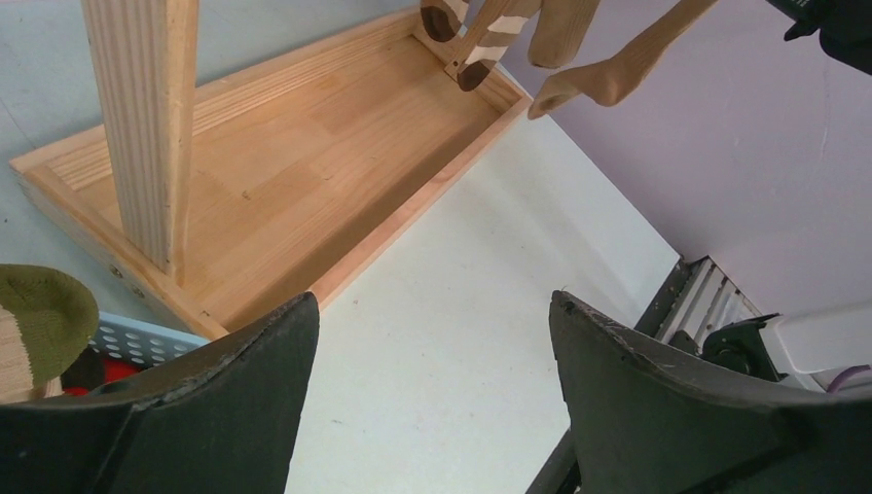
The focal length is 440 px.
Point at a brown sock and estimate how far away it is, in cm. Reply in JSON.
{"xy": [552, 57], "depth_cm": 51.0}
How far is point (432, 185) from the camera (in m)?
0.500
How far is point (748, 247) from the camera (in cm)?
73.2
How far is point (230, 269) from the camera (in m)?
0.402
